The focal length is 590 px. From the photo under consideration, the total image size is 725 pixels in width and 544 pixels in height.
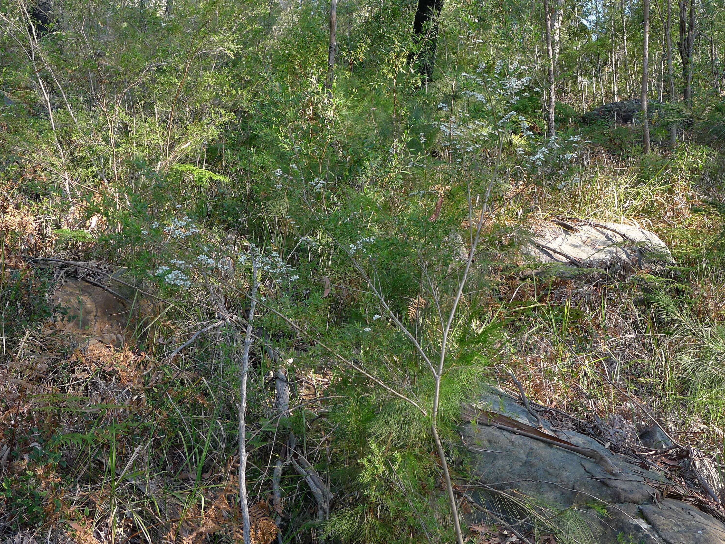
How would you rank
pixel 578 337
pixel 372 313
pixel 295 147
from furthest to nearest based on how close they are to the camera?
pixel 578 337, pixel 295 147, pixel 372 313

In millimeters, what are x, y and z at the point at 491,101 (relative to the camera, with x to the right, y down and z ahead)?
(605, -806, 2837)

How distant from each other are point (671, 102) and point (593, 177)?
2427mm

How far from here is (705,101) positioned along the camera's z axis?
8540 mm

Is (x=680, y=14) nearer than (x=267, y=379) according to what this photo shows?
No

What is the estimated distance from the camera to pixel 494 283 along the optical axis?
4026 millimetres

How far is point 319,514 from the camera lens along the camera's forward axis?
8.97 feet

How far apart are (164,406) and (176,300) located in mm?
573

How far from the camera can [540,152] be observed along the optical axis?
3108 mm

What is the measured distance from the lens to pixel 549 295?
5034mm

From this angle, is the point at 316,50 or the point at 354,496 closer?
the point at 354,496

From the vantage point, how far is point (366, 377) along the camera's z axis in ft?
9.00

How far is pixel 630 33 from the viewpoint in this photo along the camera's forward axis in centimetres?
1231

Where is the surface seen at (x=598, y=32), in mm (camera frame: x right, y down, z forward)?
(4377, -4461, 11281)

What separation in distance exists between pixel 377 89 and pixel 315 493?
12.1ft

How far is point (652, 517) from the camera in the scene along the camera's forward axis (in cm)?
262

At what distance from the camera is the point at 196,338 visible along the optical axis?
3.44m

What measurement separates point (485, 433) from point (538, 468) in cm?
30

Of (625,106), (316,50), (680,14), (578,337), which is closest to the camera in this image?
(578,337)

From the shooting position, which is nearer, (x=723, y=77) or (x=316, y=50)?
(x=316, y=50)

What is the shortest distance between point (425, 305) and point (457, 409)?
75 cm

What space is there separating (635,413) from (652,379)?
577mm

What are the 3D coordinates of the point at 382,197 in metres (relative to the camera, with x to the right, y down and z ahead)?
(0.13, -0.50, 3.95)
